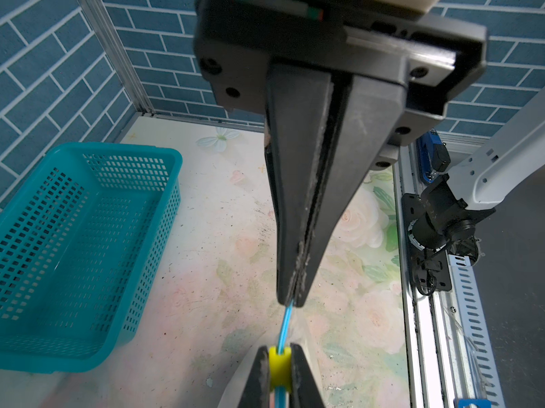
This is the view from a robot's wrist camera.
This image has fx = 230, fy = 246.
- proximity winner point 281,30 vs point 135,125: Point 281,30.
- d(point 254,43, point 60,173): 0.567 m.
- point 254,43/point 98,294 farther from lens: Point 98,294.
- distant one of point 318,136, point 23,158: Point 23,158.
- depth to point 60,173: 0.463 m.
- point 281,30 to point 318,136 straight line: 0.030 m.
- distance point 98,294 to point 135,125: 0.432 m.
